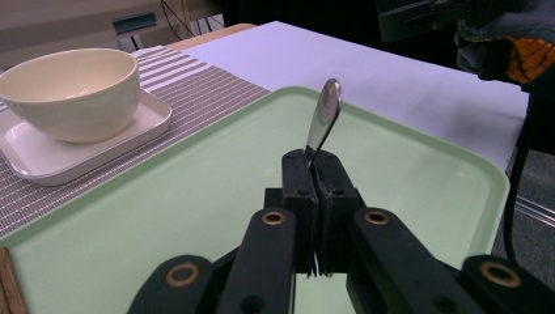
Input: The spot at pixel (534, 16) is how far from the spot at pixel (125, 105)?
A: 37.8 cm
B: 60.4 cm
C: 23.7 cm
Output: A: 37.8 cm
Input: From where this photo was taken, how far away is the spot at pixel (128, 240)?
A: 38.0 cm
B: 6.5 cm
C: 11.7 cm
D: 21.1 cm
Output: D: 21.1 cm
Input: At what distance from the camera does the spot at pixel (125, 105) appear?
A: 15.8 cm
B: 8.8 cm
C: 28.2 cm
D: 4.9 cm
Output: C: 28.2 cm
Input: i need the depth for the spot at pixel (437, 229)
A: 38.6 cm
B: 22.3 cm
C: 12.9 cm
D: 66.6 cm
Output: B: 22.3 cm
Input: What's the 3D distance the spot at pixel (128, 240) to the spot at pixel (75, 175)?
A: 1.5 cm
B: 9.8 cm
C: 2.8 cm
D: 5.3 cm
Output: B: 9.8 cm
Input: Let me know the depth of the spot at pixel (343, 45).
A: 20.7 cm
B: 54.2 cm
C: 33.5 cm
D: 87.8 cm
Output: B: 54.2 cm
